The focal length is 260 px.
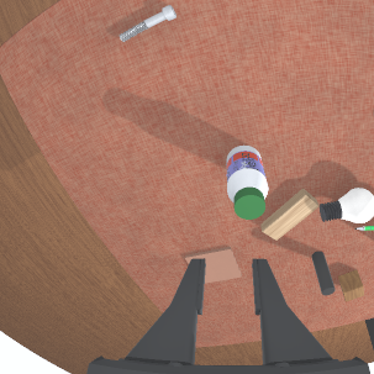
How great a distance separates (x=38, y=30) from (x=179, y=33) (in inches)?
6.60

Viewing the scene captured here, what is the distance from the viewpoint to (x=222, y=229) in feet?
1.269

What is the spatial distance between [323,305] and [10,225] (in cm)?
196.1

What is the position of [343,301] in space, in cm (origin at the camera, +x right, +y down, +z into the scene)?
(35.1, 25.2, 47.9)

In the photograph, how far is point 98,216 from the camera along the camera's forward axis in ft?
1.305

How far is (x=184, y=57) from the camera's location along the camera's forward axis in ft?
0.846

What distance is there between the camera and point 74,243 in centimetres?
165.6

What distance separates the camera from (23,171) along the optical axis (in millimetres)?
1355

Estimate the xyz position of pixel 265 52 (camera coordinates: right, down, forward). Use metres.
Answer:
(0.075, -0.142, 0.243)

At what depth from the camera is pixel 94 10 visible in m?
0.233

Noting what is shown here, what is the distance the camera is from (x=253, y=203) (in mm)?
240

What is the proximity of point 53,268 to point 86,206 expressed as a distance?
72.06 inches

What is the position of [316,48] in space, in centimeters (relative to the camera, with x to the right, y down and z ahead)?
(12.6, -15.2, 23.0)

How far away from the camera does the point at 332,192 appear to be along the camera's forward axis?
1.070ft

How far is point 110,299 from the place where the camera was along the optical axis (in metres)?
2.027

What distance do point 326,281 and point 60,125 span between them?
0.436m
